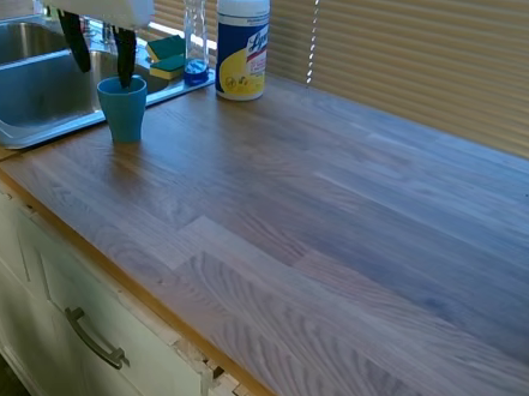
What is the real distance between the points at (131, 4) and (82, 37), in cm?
16.0
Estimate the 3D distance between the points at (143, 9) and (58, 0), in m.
0.148
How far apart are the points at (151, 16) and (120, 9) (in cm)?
3.8
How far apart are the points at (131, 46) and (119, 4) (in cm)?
7.3
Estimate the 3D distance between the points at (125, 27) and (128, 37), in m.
0.021
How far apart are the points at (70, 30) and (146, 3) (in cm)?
15.9
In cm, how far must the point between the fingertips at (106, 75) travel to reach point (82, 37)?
6.2
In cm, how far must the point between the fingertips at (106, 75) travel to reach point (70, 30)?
7.8
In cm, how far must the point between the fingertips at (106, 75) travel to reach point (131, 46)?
8.0
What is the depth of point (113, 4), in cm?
57.3
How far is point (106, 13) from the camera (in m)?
0.590
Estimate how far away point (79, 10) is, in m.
0.620
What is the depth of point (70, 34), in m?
0.675
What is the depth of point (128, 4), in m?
0.551
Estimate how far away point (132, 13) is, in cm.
55.8
